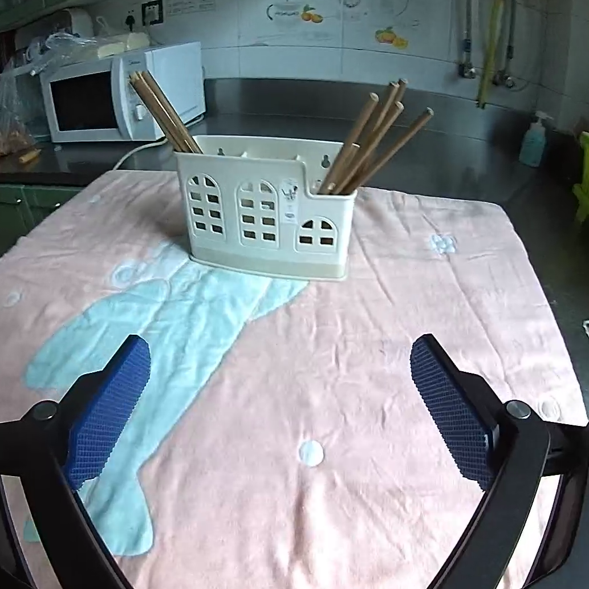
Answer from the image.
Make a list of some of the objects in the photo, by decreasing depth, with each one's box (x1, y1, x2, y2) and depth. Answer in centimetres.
green kitchen cabinet: [25, 186, 81, 226]; 83.4 cm
white microwave: [40, 42, 205, 143]; 82.4 cm
clear plastic bag: [29, 31, 98, 75]; 76.6 cm
soap dispenser bottle: [519, 111, 551, 167]; 76.0 cm
wooden chopstick: [129, 72, 192, 153]; 30.1 cm
wooden chopstick: [336, 101, 403, 194]; 28.4 cm

